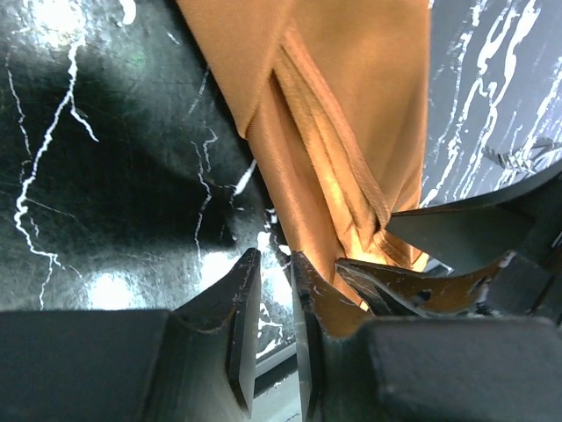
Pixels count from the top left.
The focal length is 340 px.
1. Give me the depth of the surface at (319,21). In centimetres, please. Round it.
12
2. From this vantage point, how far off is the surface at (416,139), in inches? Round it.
7
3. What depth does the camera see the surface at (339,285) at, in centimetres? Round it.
20
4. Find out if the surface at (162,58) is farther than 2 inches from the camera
yep
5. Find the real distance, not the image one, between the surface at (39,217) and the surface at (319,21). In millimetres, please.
106
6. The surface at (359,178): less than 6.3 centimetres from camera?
nope
